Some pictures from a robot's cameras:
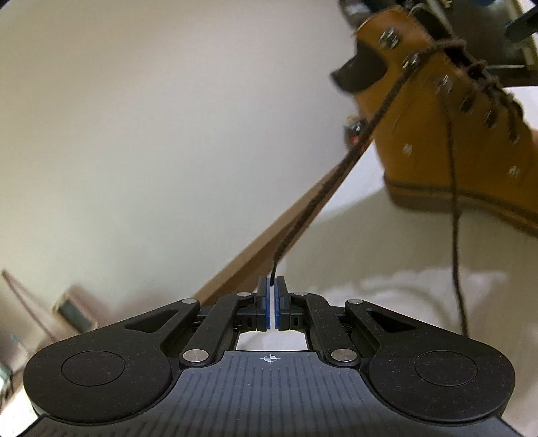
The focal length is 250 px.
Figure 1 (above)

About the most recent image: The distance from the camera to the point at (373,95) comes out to 0.17 m.
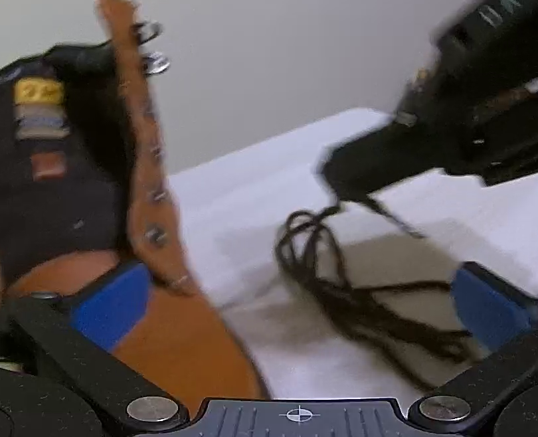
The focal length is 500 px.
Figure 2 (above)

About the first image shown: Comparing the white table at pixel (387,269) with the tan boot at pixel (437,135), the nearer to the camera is the tan boot.
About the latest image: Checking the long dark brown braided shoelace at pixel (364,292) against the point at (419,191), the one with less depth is the long dark brown braided shoelace at pixel (364,292).
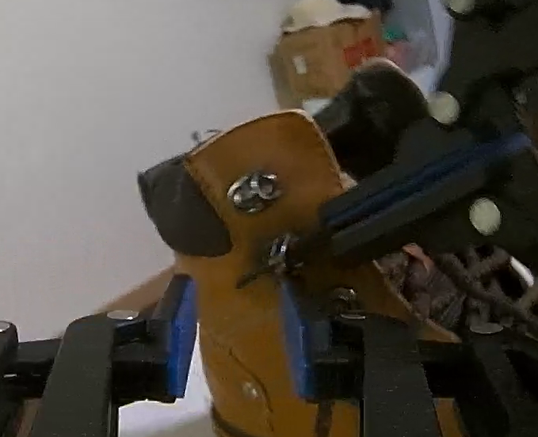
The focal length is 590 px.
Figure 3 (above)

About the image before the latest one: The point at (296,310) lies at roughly 0.27 m from the camera.
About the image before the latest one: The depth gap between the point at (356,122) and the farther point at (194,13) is 0.91 m.
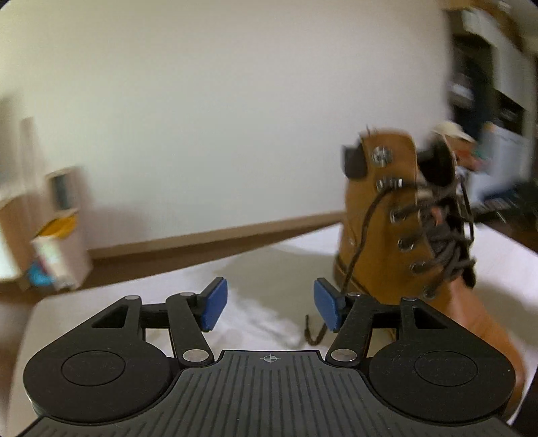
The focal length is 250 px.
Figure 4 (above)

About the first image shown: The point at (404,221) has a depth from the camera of 0.23 m.
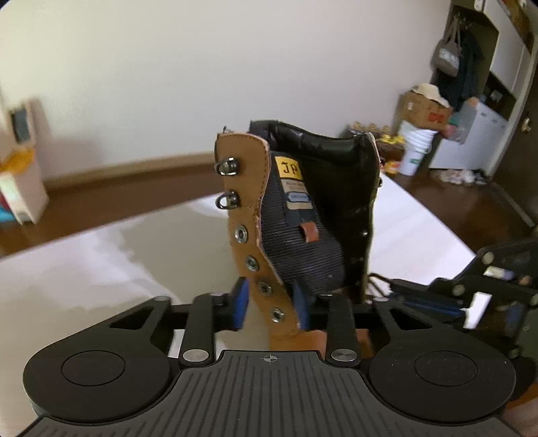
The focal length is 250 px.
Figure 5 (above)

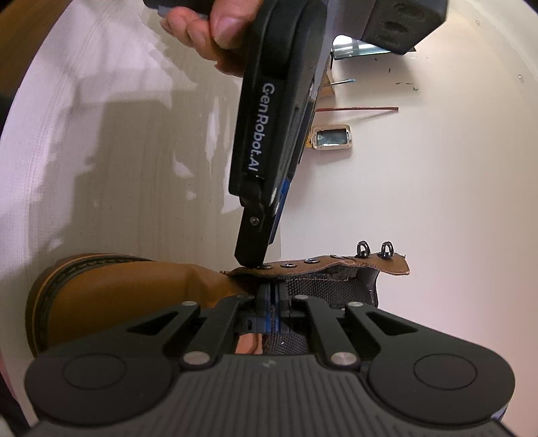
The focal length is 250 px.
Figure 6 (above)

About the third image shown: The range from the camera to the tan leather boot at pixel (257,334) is 0.20 m.
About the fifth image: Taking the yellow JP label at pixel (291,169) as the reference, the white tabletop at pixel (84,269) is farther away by 0.04 m.
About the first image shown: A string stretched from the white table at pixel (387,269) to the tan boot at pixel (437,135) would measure 0.12 m.
